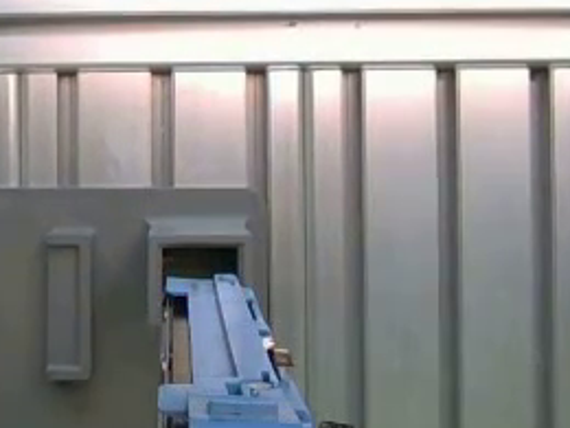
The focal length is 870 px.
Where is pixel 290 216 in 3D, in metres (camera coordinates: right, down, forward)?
(0.002, 0.000, 0.368)

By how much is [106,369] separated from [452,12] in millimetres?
206

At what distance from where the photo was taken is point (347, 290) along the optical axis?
37.4cm

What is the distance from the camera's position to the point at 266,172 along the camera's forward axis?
36.6 cm

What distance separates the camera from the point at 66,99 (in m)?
0.352

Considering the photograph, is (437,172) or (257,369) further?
(437,172)

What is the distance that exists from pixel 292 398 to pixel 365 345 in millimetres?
216

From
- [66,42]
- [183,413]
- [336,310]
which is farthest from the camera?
[336,310]

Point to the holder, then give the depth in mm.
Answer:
(3,242), 344 mm

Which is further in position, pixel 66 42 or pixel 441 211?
pixel 441 211

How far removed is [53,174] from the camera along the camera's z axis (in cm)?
35.2

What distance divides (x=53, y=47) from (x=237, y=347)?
0.204 meters

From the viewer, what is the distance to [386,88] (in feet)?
1.207

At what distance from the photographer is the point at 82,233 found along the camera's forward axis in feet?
1.122

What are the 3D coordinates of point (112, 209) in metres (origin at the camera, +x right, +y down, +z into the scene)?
(-0.070, -0.002, 0.350)

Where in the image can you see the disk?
[220, 358]

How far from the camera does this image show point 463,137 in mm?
373

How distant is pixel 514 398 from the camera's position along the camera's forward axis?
15.23 inches

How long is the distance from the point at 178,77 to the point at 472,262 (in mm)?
145
